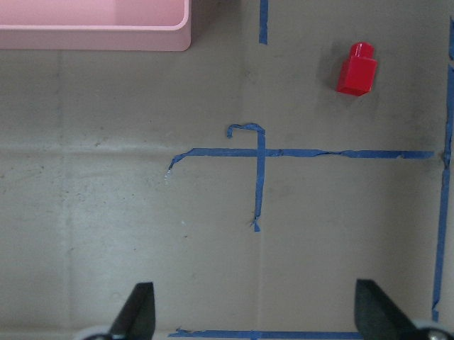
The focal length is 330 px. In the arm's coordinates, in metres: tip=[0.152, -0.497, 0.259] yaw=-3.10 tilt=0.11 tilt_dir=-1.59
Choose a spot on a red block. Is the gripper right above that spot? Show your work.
Red block: at (360, 66)
Spot straight below the gripper: (237, 214)
Offset right in the picture ≈ 0.145 m
Offset up in the picture ≈ 0.173 m
Picture right, in the arm's axes = (cos(yaw), sin(yaw)) = (cos(-3.10), sin(-3.10)) = (-0.999, -0.042)
Picture up, in the arm's axes = (-sin(yaw), cos(yaw)) = (0.042, -0.999)
Move = offset right × picture right + offset up × picture up = 0.145 × (-0.999, -0.042) + 0.173 × (0.042, -0.999) = (-0.138, -0.179) m
New position = tip + move = (0.152, -0.497) + (-0.138, -0.179) = (0.014, -0.676) m
Length of the move = √((-0.138)² + (-0.179)²) = 0.226 m
Lined up (within 0.02 m)? 0.226 ≥ 0.02, so no
